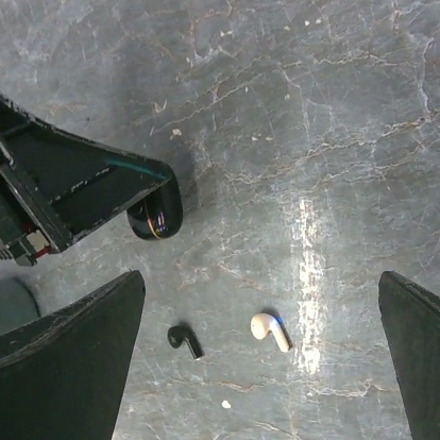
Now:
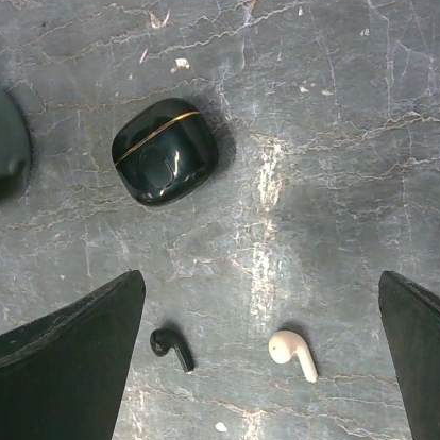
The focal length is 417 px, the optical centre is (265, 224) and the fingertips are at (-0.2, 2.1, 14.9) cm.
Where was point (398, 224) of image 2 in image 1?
[327, 222]
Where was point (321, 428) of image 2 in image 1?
[299, 393]
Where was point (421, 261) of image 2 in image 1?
[347, 247]
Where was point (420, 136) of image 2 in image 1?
[331, 159]
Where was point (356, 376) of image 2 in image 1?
[317, 344]
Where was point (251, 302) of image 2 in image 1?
[236, 296]
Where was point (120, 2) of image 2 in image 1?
[135, 98]
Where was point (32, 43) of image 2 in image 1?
[81, 131]
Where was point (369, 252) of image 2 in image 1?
[312, 245]
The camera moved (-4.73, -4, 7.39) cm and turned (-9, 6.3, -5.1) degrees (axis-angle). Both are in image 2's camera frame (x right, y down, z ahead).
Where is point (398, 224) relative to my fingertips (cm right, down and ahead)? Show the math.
Same point in image 1: (327, 222)
Lens distortion: small
With the camera's turn undone = (327, 222) rotated by (9, -6.3, 5.1) degrees = (284, 160)
Disparity in x = 284 − 398 = -114 px
Pixels from centre = 284 − 265 = 19 px
Depth = (focal length × move right − pixels from centre × move ahead) ÷ disparity = (417 × (-4.73) − 19 × 7.39) ÷ (-114) = (-1972.41 − 140.41) ÷ (-114) = -2112.82 ÷ (-114) = 18.5 cm
Right of the camera = (x − centre x) × depth ÷ focal length = (398 − 265) × 18.5 ÷ 417 = 5.9 cm
Down from the camera = (y − centre y) × depth ÷ focal length = (224 − 224) × 18.5 ÷ 417 = 0.0 cm
From the fingertips = (right, down, depth) − fingertips = (5.9, 0.0, 18.5) − (-0.2, 2.1, 14.9) = (6.1, -2.1, 3.6) cm
Between the fingers? no
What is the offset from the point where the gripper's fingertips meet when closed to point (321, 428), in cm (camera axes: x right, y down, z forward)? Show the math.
Same point in image 1: (299, 393)
Lens distortion: small
With the camera's turn undone = (299, 393) rotated by (9, -6.3, 5.1) degrees = (241, 321)
Disparity in y = 321 − 428 = -107 px
Pixels from centre = 321 − 224 = 97 px
Depth = (focal length × move down − pixels from centre × move ahead) ÷ disparity = (417 × (-4) − 97 × 7.39) ÷ (-107) = (-1668 − 716.83) ÷ (-107) = -2384.83 ÷ (-107) = 22.3 cm
Right of the camera ≈ 3.0 cm
Down from the camera ≈ 11.1 cm
From the fingertips = (right, down, depth) − fingertips = (3.0, 11.1, 22.3) − (-0.2, 2.1, 14.9) = (3.2, 9.0, 7.4) cm
Between the fingers? no
